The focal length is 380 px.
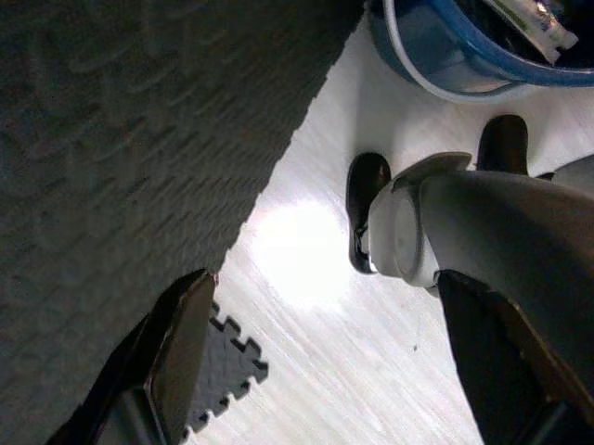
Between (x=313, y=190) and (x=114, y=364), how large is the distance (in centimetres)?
55.8

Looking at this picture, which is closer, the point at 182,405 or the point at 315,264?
the point at 182,405

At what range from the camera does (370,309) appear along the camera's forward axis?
671 mm

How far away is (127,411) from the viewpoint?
0.067 meters

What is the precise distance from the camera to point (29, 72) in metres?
0.106

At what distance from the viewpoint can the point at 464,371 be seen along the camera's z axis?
0.095 metres

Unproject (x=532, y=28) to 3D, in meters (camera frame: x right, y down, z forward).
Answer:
(0.260, -0.217, 0.422)

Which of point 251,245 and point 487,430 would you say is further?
point 251,245

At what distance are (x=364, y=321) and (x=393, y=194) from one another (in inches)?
16.18

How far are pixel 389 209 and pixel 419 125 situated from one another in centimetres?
32.2

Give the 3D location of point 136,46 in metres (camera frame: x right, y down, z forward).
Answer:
(-0.057, -0.061, 0.132)

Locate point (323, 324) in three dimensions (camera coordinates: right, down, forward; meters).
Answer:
(0.042, 0.186, 0.677)

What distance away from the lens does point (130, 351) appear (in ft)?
0.242

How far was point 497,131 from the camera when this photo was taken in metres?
0.585

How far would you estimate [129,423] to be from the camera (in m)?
0.068

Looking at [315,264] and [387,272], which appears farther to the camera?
[315,264]

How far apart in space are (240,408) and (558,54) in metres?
0.733

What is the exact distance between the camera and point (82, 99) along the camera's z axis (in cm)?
12.5

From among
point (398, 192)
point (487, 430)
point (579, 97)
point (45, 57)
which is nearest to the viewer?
point (487, 430)

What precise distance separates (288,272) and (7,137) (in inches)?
22.20

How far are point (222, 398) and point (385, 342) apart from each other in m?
0.315

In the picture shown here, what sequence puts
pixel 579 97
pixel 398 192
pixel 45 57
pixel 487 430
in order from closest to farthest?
1. pixel 487 430
2. pixel 45 57
3. pixel 398 192
4. pixel 579 97

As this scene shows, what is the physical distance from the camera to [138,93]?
0.143 meters
